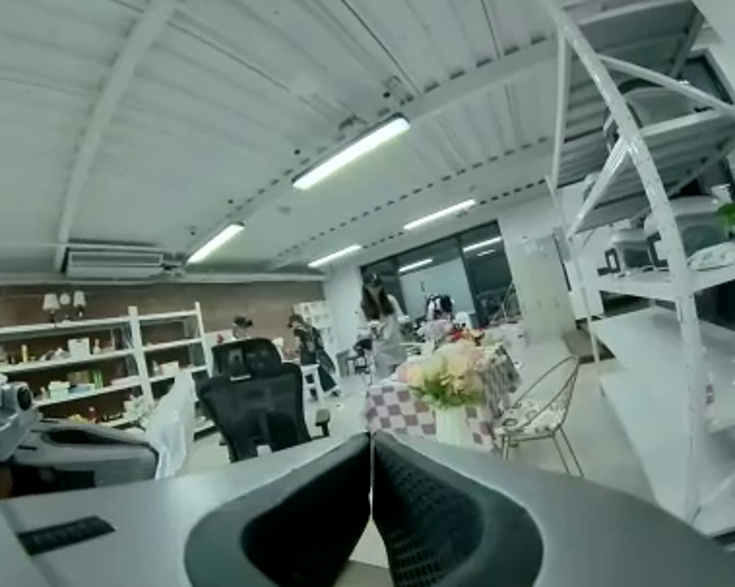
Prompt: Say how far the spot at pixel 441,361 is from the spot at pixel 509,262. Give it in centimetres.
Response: 501.0 centimetres

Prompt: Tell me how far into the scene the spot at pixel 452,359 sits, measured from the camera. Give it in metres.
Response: 0.504 metres

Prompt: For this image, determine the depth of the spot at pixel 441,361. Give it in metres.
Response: 0.512 metres

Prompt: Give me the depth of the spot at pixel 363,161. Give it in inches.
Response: 125.6 inches

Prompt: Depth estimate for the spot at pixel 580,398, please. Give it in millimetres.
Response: 2185 millimetres

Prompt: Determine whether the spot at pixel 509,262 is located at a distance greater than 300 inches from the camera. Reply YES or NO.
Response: NO

